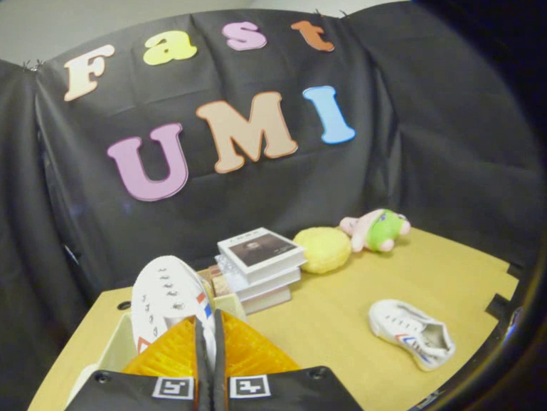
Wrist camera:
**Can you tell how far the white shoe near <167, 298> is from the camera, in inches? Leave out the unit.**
5.3

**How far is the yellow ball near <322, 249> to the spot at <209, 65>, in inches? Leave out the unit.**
37.8

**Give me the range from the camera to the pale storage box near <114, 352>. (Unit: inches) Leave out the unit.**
8.0

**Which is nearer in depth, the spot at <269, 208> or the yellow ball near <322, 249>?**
yellow ball near <322, 249>

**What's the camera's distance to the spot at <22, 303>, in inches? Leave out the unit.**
12.8

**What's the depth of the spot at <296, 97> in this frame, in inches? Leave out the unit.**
38.7

